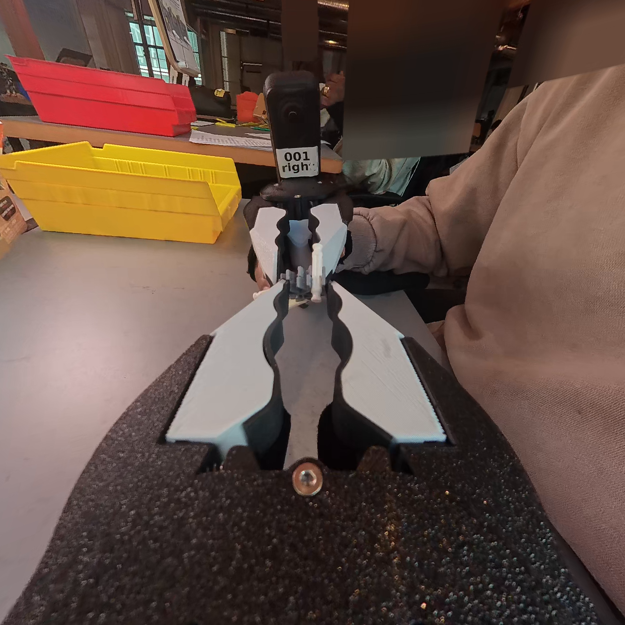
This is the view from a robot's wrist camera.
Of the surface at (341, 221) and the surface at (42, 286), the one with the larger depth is the surface at (42, 286).
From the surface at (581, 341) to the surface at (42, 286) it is 521 mm.
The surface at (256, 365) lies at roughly 83 mm from the camera.
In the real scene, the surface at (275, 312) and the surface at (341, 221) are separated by 123 mm, point to point.
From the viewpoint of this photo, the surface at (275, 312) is 110 mm away.
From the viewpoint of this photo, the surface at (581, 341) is 175 mm away.
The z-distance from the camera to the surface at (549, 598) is 39 mm.
